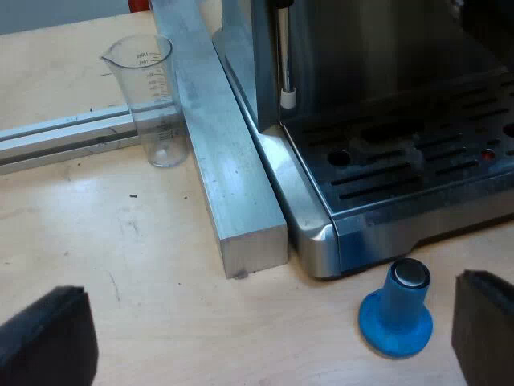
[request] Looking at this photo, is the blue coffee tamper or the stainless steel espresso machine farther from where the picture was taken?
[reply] The stainless steel espresso machine.
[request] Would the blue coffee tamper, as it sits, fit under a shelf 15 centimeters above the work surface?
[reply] Yes.
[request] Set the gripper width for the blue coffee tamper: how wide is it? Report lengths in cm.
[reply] ~4.7 centimeters.
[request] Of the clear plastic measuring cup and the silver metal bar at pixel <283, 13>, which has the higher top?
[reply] The silver metal bar.
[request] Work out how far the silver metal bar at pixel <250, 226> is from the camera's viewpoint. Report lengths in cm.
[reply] ~35.3 centimeters.
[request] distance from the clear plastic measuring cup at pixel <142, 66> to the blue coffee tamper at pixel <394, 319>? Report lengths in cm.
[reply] ~29.7 centimeters.
